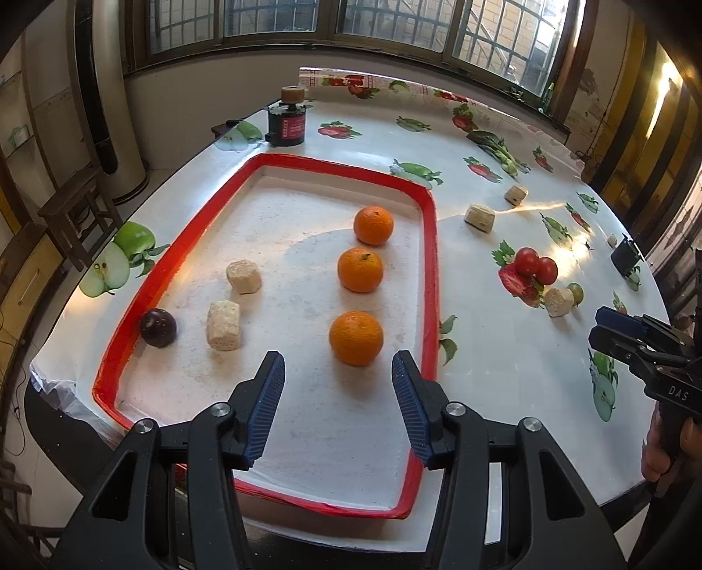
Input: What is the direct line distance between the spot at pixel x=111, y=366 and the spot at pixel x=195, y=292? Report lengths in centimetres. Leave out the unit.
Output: 9.3
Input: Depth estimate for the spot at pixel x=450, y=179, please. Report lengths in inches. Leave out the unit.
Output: 14.1
